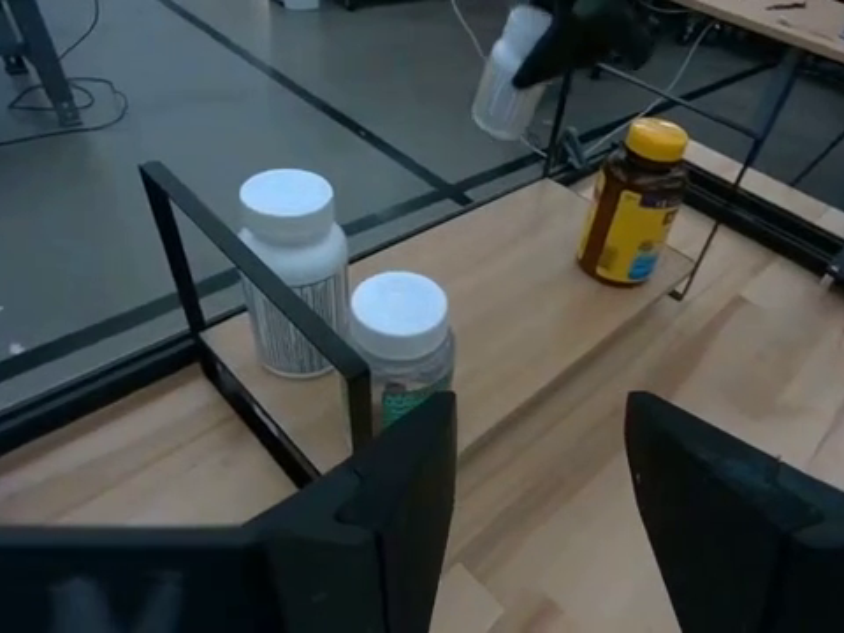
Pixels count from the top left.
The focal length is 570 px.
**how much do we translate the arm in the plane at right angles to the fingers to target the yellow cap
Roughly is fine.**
4 inches to the right; 2 inches up

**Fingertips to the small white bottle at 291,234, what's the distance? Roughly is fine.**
Around 10 inches

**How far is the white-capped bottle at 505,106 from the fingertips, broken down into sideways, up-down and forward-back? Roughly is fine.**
0 inches to the left; 2 inches up; 16 inches forward

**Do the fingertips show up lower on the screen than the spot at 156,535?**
No

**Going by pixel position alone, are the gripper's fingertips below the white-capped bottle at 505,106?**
Yes

